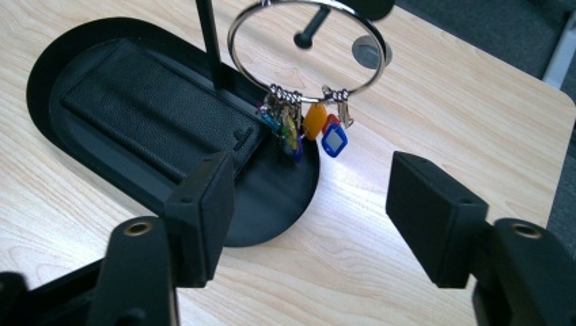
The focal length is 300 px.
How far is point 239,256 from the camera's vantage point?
270 millimetres

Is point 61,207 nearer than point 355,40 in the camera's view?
Yes

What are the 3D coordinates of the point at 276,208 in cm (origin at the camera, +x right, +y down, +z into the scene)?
(-1.1, 4.4, 28.4)

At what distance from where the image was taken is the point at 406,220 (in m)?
0.093

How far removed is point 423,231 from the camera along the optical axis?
0.275 ft

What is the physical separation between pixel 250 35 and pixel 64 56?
197mm

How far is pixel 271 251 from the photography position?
274 millimetres

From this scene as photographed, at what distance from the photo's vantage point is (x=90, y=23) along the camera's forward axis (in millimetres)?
300

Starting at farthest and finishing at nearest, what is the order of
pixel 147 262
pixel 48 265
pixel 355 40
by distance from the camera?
1. pixel 355 40
2. pixel 48 265
3. pixel 147 262

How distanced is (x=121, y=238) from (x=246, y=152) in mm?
235

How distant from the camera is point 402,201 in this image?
9.5 cm

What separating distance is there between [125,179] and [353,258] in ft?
0.756

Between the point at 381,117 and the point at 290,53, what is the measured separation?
0.422ft

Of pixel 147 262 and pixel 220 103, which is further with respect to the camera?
pixel 220 103

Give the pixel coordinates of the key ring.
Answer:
[307, 50]

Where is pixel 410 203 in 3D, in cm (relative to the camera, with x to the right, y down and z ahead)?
(3.8, 1.2, 9.0)

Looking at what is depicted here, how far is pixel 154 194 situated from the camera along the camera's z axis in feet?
0.918

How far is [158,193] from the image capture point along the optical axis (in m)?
0.280
